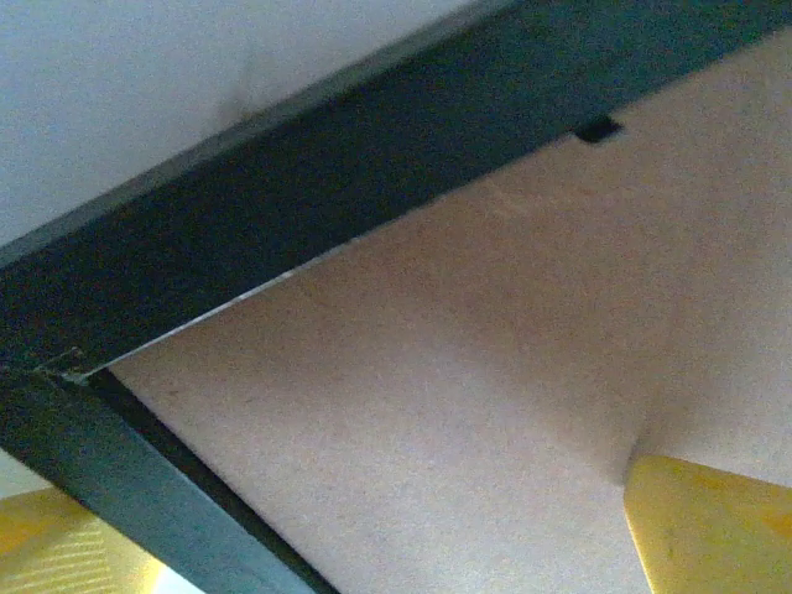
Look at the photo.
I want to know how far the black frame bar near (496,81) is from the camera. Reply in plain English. The estimated depth of the black frame bar near (496,81) from the camera is 56mm.
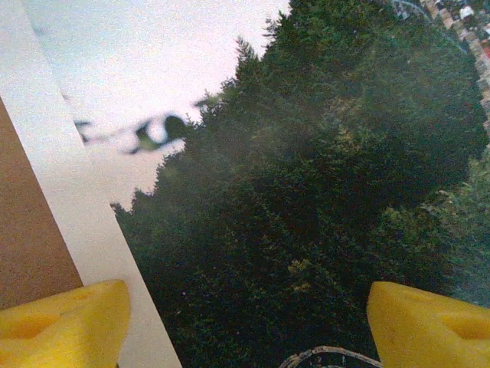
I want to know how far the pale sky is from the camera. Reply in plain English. The estimated depth of the pale sky from the camera is 110mm.
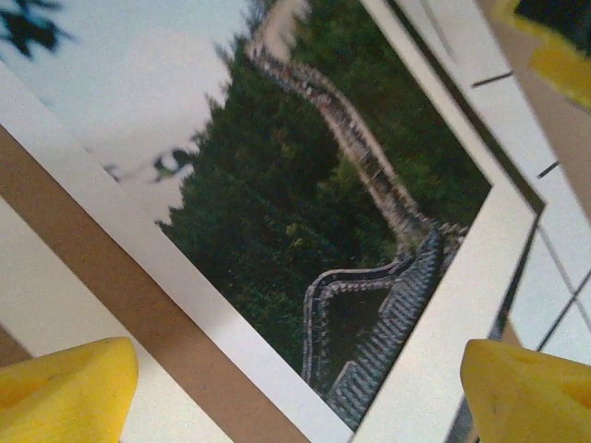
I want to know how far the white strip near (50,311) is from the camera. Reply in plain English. The estimated depth of the white strip near (50,311) from the camera is 124mm.
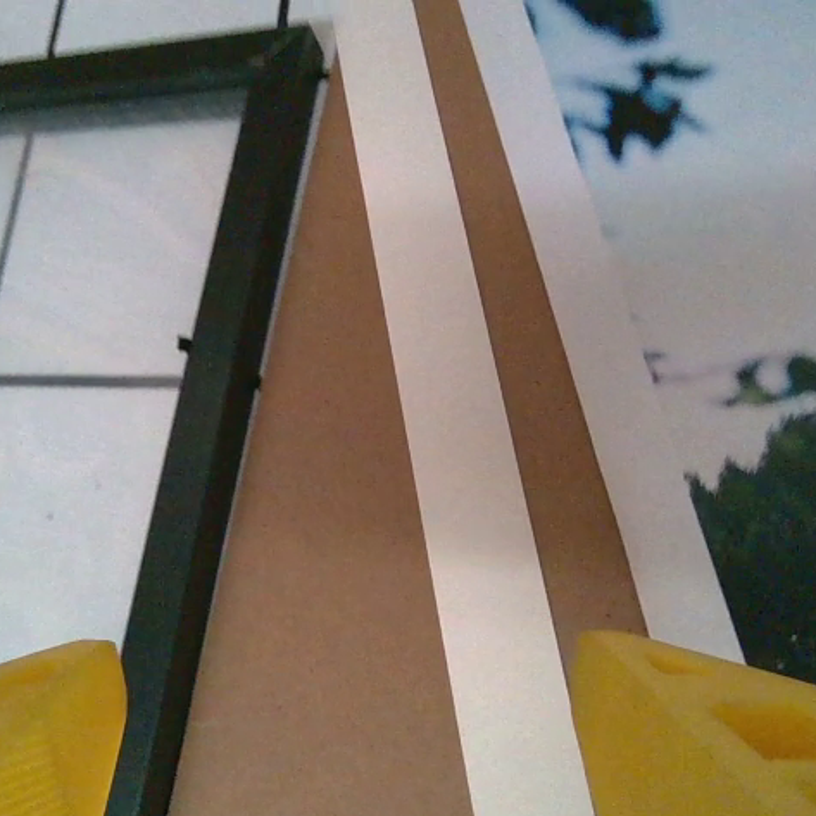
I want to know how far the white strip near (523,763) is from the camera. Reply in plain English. The estimated depth of the white strip near (523,763) from the camera is 146mm.
